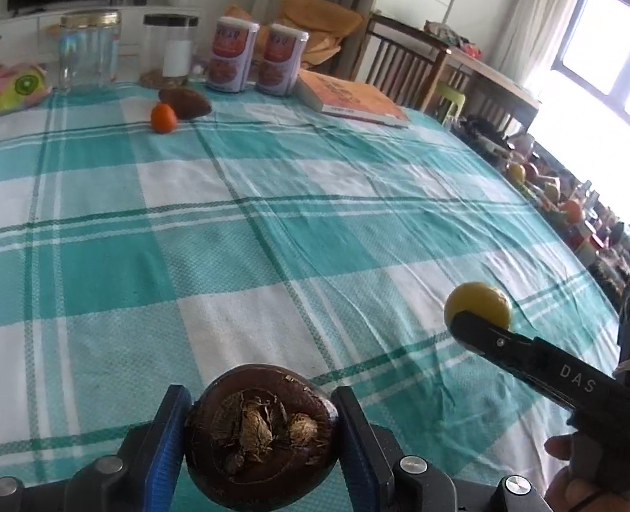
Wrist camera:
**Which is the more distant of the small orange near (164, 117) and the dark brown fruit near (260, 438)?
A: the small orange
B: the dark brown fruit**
A

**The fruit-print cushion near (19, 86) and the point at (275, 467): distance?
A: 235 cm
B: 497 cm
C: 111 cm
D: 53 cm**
D

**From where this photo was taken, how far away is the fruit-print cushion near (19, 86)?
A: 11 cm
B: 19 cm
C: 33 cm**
C

